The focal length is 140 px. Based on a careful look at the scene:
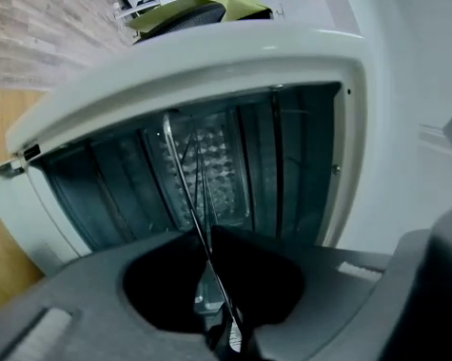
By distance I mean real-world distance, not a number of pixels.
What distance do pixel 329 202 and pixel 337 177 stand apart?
0.024m

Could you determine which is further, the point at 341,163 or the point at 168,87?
the point at 341,163

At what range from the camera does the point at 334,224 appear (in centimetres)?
11.0

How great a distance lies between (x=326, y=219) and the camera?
114 millimetres

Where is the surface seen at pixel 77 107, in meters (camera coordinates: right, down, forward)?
(-0.065, -0.030, 0.038)

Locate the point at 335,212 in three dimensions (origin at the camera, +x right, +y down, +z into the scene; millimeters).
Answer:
(88, 28, 105)

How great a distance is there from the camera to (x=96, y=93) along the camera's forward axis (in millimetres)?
38

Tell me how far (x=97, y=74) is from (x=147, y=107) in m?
0.029

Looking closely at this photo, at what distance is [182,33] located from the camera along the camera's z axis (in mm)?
34

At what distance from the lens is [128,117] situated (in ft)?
0.214

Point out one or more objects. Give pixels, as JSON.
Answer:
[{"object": "wire rack", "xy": [188, 193]}]

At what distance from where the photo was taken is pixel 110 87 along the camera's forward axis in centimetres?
3.8

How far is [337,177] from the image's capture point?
0.093 m

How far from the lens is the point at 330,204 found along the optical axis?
10.6 centimetres

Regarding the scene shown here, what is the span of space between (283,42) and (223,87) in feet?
0.104

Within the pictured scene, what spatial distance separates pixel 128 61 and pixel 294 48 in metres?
0.067

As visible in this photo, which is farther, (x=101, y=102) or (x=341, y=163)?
(x=341, y=163)
